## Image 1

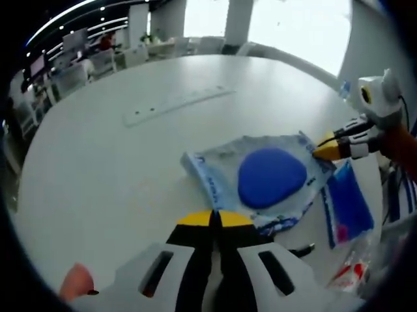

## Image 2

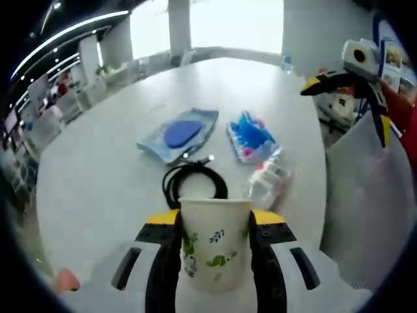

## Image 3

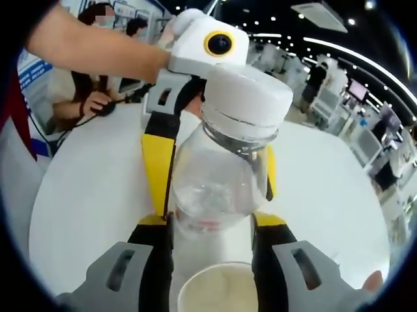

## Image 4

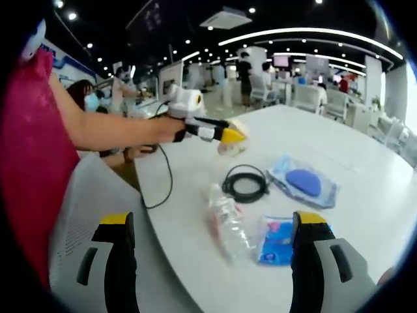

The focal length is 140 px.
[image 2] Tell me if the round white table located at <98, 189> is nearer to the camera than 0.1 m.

No.

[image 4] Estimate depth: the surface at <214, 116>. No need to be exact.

Approx. 3.41 m.

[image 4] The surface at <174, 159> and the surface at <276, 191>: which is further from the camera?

The surface at <174, 159>.

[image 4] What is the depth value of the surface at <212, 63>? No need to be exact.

Approx. 4.51 m.

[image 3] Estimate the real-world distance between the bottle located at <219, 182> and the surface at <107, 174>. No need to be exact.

Approx. 0.22 m.

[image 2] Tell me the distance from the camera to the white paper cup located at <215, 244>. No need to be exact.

Approx. 0.08 m.

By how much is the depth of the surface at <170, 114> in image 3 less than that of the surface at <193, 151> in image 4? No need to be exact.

0.42 m.

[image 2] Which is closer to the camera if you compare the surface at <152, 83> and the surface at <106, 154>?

The surface at <106, 154>.

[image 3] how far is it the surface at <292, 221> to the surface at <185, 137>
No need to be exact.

Approx. 0.26 m.

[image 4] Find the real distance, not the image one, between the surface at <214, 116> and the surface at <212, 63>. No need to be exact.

Approx. 2.74 m.

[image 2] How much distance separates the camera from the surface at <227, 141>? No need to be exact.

Approx. 0.33 m.

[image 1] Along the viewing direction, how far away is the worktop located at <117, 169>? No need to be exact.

Approx. 0.16 m.

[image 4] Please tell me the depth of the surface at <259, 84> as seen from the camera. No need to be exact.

Approx. 2.61 m.

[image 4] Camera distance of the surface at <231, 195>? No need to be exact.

Approx. 0.32 m.

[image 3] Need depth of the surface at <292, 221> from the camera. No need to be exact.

Approx. 0.18 m.

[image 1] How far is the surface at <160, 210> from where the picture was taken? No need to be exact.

Approx. 0.13 m.

